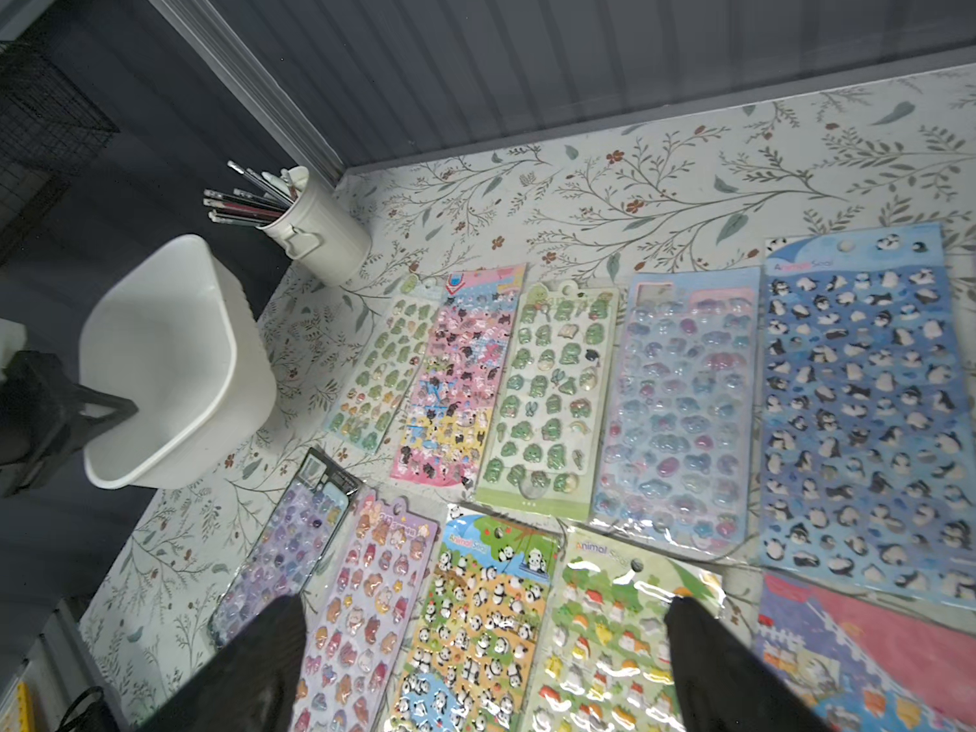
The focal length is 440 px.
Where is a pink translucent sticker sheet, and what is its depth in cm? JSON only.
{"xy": [449, 405], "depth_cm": 41.3}
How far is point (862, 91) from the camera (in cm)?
35.6
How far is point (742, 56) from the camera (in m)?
0.407
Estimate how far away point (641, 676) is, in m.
0.255
